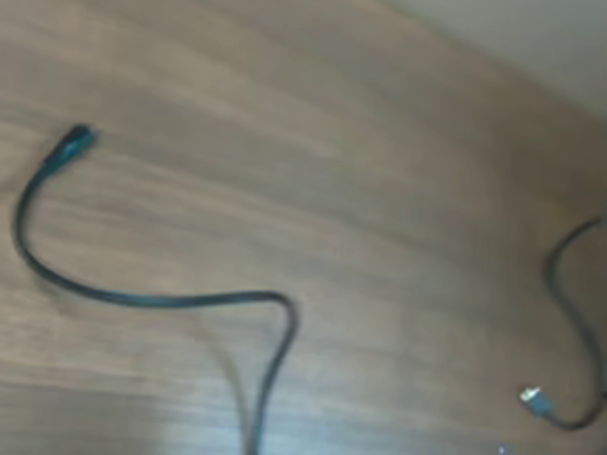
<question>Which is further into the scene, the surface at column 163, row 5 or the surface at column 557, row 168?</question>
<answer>surface at column 557, row 168</answer>
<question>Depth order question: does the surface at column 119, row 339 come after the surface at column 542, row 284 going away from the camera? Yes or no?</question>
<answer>No.</answer>
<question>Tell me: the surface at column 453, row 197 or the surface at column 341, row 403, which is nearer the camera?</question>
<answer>surface at column 341, row 403</answer>
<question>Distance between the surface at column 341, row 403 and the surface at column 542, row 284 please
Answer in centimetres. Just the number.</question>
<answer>30.7</answer>
